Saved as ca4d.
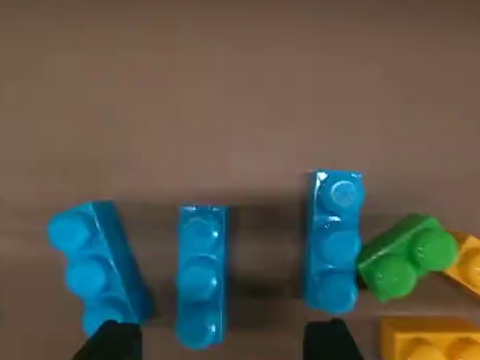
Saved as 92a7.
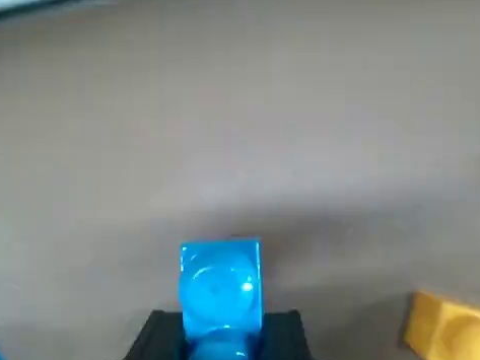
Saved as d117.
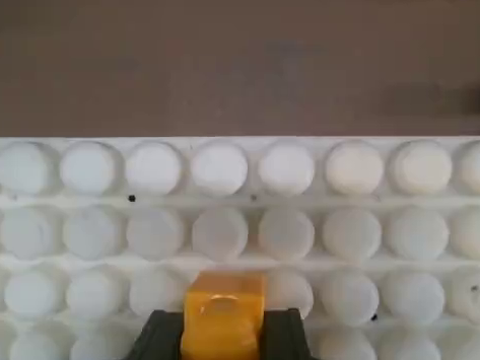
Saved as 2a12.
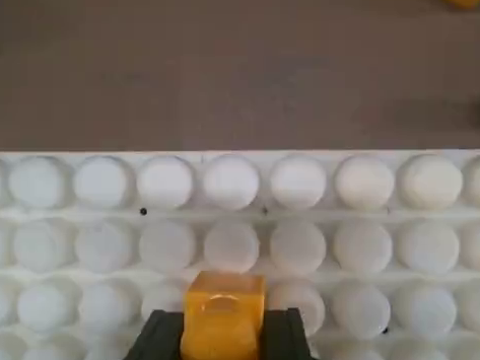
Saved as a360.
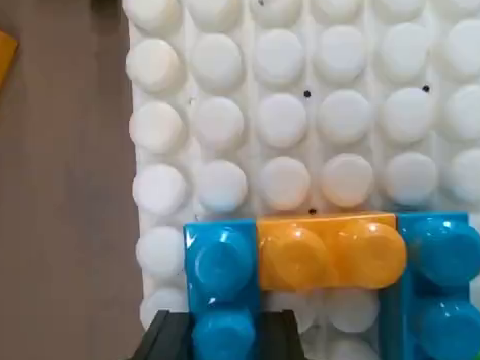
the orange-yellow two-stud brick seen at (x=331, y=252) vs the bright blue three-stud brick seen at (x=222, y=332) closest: bright blue three-stud brick
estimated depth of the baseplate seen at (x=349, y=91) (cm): 19
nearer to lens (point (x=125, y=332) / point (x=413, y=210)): point (x=413, y=210)
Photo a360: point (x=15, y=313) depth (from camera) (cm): 24
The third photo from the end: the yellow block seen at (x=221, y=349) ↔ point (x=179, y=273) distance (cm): 8
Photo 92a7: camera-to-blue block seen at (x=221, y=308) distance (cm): 12
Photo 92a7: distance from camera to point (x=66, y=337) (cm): 24
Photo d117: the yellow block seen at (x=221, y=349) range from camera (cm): 12
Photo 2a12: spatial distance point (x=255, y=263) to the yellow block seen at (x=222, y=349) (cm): 7
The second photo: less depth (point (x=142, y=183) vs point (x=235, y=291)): point (x=235, y=291)
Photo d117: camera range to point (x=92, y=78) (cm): 22
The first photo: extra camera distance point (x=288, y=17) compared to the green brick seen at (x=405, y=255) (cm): 5
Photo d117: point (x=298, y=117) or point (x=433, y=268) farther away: point (x=298, y=117)
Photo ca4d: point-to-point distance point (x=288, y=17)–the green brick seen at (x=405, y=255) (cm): 20
